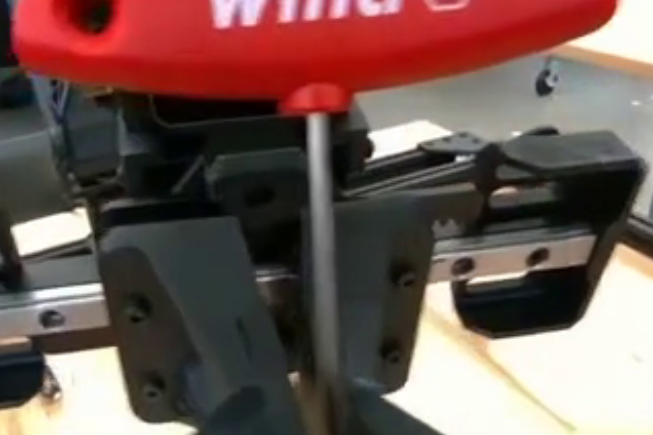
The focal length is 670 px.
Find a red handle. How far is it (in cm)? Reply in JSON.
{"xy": [306, 13], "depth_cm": 8.7}
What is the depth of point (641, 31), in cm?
112.9
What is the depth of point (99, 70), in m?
0.090
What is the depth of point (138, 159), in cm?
14.6
